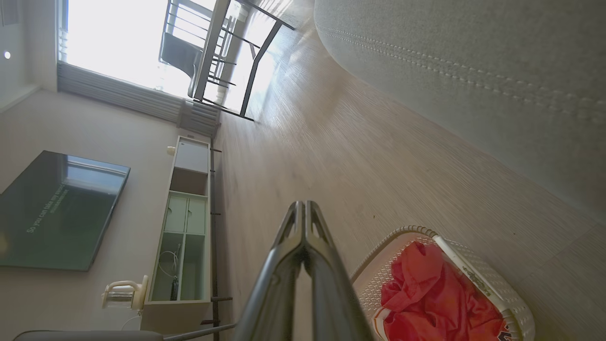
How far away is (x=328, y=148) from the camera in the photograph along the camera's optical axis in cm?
88.0

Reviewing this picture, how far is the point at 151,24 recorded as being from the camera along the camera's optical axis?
2.952m

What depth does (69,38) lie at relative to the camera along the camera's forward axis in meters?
2.787

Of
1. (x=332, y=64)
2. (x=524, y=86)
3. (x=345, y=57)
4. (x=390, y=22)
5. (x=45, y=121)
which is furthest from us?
(x=45, y=121)

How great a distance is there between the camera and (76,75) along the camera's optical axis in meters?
2.880

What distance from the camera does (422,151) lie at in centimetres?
54.2

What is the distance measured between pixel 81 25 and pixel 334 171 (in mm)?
3872

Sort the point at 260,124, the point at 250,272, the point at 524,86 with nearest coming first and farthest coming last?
1. the point at 524,86
2. the point at 250,272
3. the point at 260,124

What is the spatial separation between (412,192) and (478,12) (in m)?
0.452

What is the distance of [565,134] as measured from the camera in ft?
0.426

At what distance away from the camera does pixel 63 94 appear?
2.939m

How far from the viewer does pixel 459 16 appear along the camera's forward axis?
15.7 cm

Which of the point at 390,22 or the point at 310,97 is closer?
the point at 390,22

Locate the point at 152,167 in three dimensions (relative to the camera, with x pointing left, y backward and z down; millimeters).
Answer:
(1691, -2624, -20)

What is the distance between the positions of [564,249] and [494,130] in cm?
29.8

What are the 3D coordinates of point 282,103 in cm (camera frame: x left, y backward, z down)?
(11.5, -137.7, -38.7)

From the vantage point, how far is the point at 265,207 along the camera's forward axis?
51.91 inches

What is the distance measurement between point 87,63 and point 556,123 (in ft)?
14.230

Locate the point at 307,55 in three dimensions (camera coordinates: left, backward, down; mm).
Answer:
(-24, -1206, -589)

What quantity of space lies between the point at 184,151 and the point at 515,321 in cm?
263.3

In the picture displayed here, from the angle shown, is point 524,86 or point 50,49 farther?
point 50,49

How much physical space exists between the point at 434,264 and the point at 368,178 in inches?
13.01

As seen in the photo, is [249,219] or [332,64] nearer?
[332,64]
